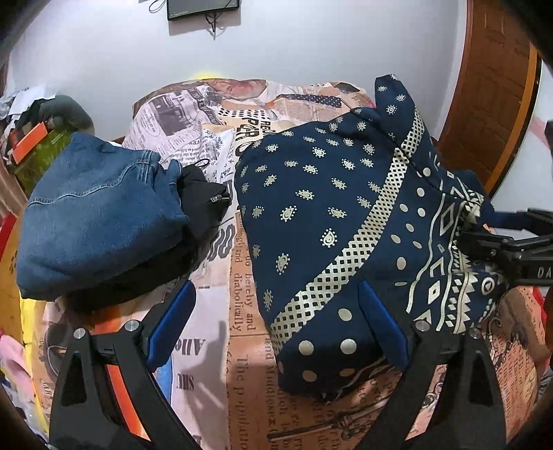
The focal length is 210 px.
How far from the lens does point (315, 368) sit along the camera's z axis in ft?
0.29

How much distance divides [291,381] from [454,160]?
2.28 m

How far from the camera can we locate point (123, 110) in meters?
0.97

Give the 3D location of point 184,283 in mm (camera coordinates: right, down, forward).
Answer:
(-49, 31, 100)

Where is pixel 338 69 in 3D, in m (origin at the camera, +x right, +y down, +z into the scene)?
(0.416, -1.043, 1.117)

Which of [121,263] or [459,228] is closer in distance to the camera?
[459,228]

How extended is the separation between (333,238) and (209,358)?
138 millimetres

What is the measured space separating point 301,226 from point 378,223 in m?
0.05

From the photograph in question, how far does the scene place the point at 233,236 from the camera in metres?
0.23

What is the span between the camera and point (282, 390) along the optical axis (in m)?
0.12

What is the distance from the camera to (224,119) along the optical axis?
443 millimetres

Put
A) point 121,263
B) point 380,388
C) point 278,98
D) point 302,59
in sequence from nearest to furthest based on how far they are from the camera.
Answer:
point 380,388
point 121,263
point 278,98
point 302,59

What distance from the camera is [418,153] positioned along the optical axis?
0.502 ft

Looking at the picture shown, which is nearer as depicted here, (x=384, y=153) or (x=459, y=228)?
(x=459, y=228)

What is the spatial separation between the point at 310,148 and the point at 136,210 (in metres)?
0.16

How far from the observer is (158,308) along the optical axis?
0.258ft

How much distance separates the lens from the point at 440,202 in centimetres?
14.2

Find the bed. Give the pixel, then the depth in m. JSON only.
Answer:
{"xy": [238, 284], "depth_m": 0.191}
